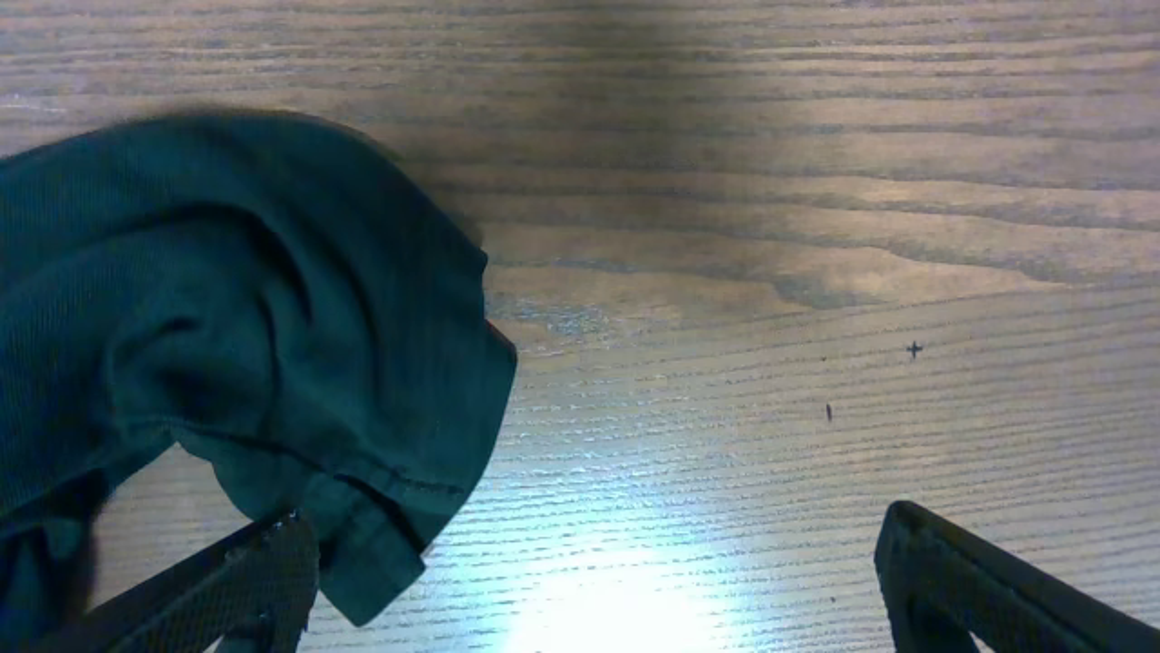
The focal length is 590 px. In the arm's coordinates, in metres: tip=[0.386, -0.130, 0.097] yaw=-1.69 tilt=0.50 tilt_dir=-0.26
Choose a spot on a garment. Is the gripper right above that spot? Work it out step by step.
Garment: at (243, 291)
Going straight down, the gripper lands at: (555, 438)
Gap right in the picture ≈ -0.091 m
Gap up in the picture ≈ 0.045 m
Picture right, in the arm's axes = (cos(yaw), sin(yaw)) = (cos(-1.69), sin(-1.69)) = (-0.119, -0.993)
Picture up, in the arm's axes = (-sin(yaw), cos(yaw)) = (0.993, -0.119)
Move = gap right · picture right + gap up · picture up = -0.091 · (-0.119, -0.993) + 0.045 · (0.993, -0.119) = (0.056, 0.085) m
New position = tip + move = (0.386, -0.130) + (0.056, 0.085) = (0.442, -0.045) m
Length of the move = √(0.056² + 0.085²) = 0.102 m
Lined up (within 0.02 m)? 0.102 ≥ 0.02, so no
